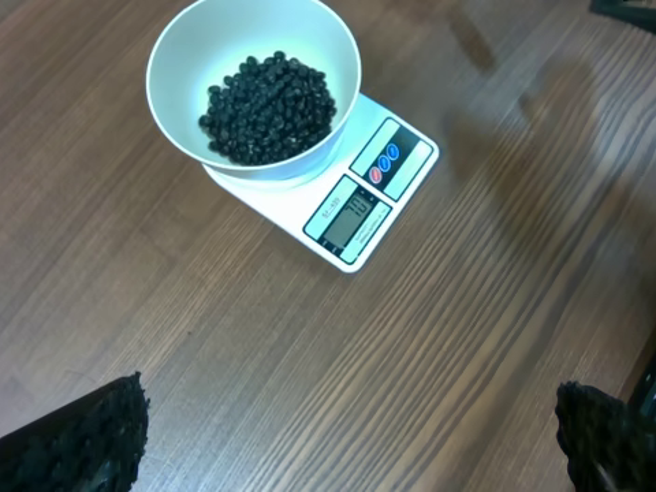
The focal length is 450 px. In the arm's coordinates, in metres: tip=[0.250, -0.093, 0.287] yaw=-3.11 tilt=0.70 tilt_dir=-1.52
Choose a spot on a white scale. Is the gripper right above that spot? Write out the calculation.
White scale: pixel (338, 207)
Spot straight below the gripper: (366, 371)
Error right in the picture ≈ -0.026 m
Error up in the picture ≈ 0.144 m
Picture right, in the arm's axes = (cos(yaw), sin(yaw)) = (cos(-3.11), sin(-3.11)) = (-1.000, -0.032)
Picture up, in the arm's axes = (-sin(yaw), cos(yaw)) = (0.032, -1.000)
Move = error right × picture right + error up × picture up = -0.026 × (-1.000, -0.032) + 0.144 × (0.032, -1.000) = (0.031, -0.143) m
Target = tip + move = (0.250, -0.093) + (0.031, -0.143) = (0.281, -0.236) m
Distance to move = √(0.031² + (-0.143)²) = 0.146 m
Lined up (within 0.02 m)? 0.146 ≥ 0.02, so no
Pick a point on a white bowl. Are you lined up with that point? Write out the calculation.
White bowl: pixel (222, 29)
Spot straight below the gripper: (366, 371)
Error right in the picture ≈ -0.127 m
Error up in the picture ≈ 0.286 m
Picture right, in the arm's axes = (cos(yaw), sin(yaw)) = (cos(-3.11), sin(-3.11)) = (-1.000, -0.032)
Picture up, in the arm's axes = (-sin(yaw), cos(yaw)) = (0.032, -1.000)
Move = error right × picture right + error up × picture up = -0.127 × (-1.000, -0.032) + 0.286 × (0.032, -1.000) = (0.136, -0.282) m
Target = tip + move = (0.250, -0.093) + (0.136, -0.282) = (0.386, -0.375) m
Distance to move = √(0.136² + (-0.282)²) = 0.313 m
Lined up (within 0.02 m)? 0.313 ≥ 0.02, so no
